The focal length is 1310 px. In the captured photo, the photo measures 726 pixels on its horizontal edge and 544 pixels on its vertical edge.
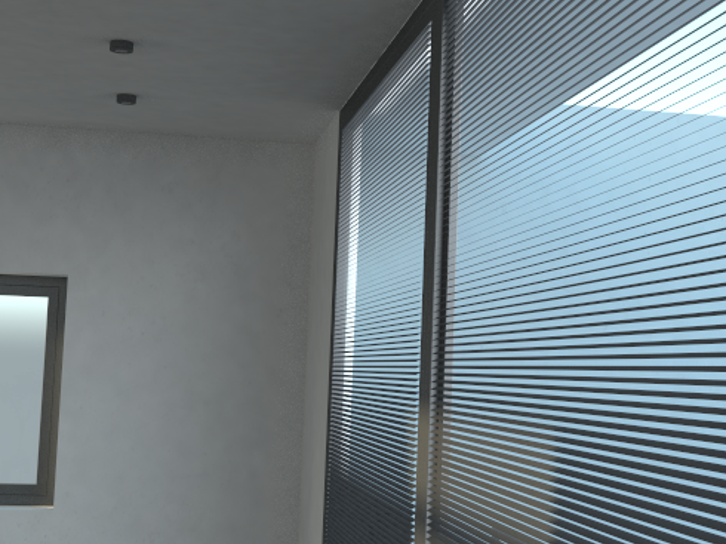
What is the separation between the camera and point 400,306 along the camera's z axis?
3962mm

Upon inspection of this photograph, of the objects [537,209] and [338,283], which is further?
[338,283]

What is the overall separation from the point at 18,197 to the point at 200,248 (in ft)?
2.91

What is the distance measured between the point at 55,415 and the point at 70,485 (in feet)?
1.26

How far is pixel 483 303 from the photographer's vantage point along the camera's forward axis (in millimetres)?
2950

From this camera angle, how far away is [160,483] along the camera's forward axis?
20.6 ft

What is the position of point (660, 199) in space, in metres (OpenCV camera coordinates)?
(0.46, -0.11, 2.03)

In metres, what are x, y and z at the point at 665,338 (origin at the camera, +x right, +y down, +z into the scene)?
(0.46, 0.10, 1.98)

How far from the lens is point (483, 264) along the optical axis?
3.12 metres

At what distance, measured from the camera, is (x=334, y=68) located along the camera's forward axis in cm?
485

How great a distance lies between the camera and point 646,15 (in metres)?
2.06

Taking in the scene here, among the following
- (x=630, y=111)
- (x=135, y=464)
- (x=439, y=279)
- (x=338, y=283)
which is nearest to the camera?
(x=630, y=111)

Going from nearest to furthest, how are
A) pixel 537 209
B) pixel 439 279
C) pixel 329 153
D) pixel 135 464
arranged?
pixel 537 209
pixel 439 279
pixel 329 153
pixel 135 464

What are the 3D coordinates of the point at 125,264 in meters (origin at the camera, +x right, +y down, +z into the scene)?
(-1.14, -0.04, 6.32)

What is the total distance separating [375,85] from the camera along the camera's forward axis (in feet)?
15.4

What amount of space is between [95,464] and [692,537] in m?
4.82

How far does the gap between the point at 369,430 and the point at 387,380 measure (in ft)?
1.18

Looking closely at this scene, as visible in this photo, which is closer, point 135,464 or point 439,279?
point 439,279

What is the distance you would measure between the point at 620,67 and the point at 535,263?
0.57 m

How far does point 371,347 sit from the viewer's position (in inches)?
181

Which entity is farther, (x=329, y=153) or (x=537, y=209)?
(x=329, y=153)

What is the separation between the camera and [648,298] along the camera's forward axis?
6.75 feet

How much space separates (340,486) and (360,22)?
1848 mm
